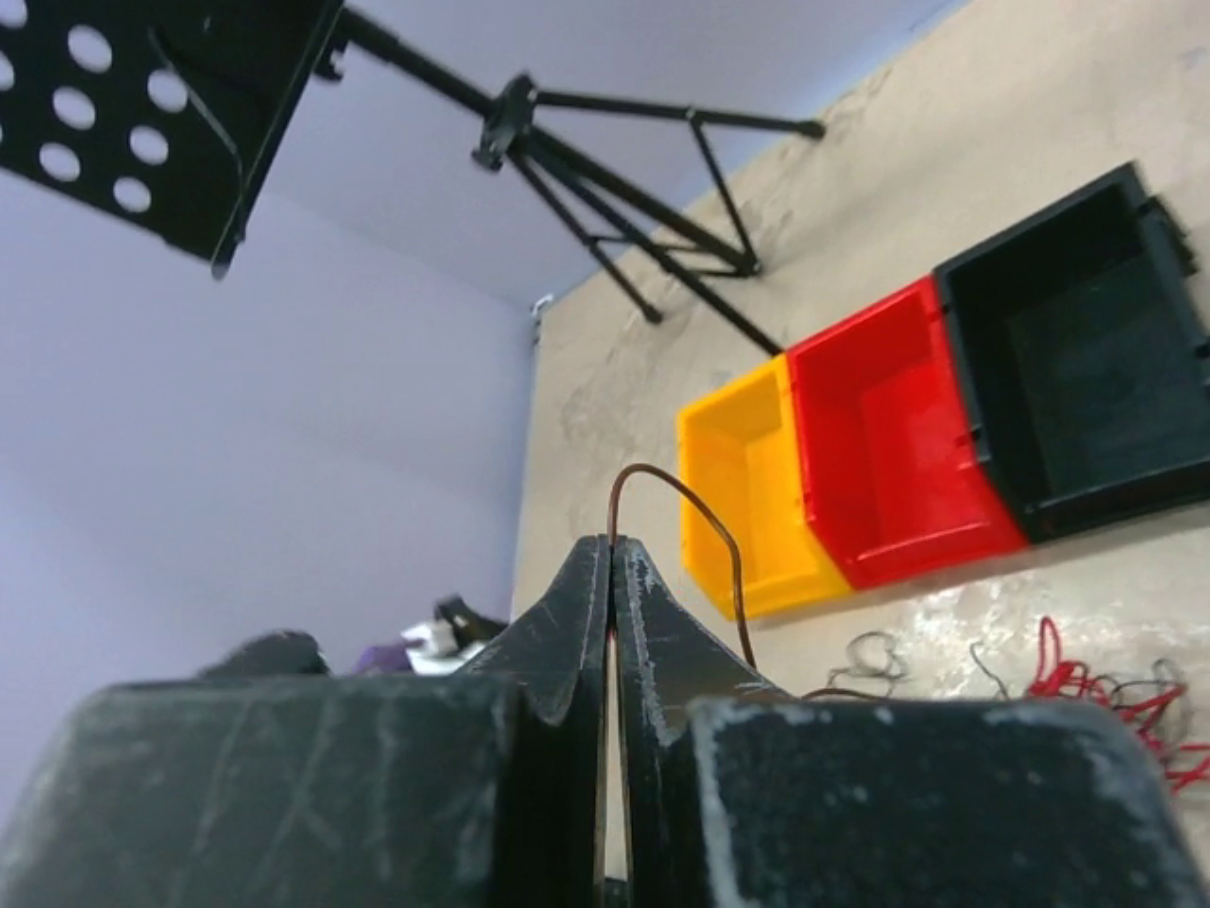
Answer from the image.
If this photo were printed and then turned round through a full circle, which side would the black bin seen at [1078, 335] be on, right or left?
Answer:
right
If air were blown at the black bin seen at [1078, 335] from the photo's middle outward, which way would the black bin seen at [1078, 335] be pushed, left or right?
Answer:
right
